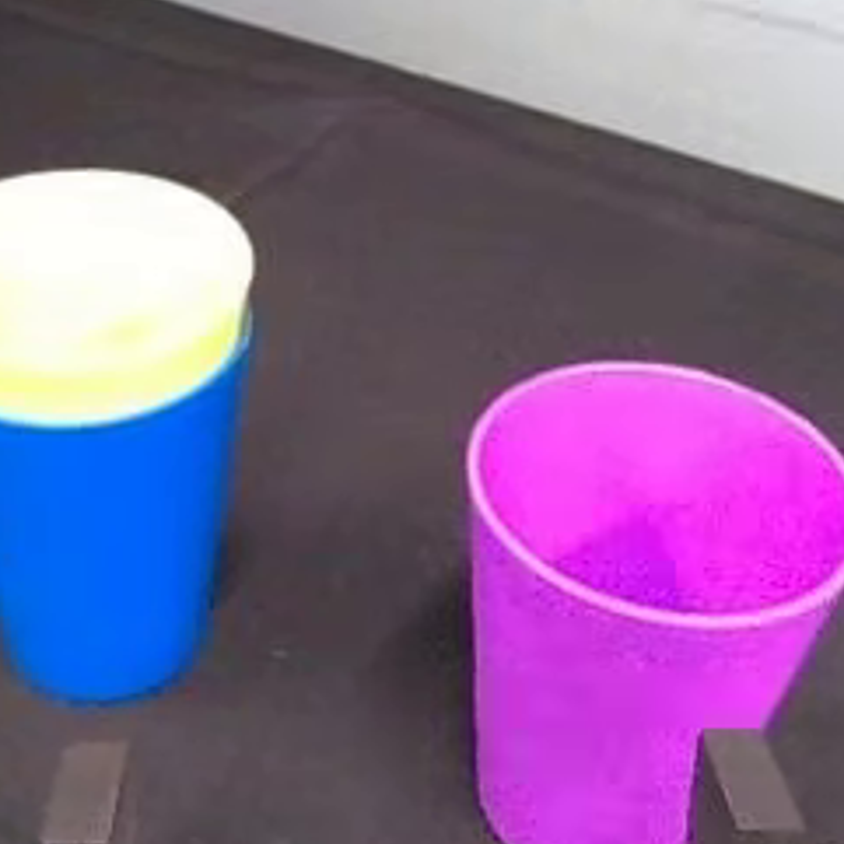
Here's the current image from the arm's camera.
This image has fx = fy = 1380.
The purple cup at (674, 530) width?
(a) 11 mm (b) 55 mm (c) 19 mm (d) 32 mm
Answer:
(b)
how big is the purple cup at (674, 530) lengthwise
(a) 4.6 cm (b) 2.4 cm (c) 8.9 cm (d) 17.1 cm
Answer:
(c)
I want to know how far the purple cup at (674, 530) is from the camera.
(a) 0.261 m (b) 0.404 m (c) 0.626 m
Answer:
(a)
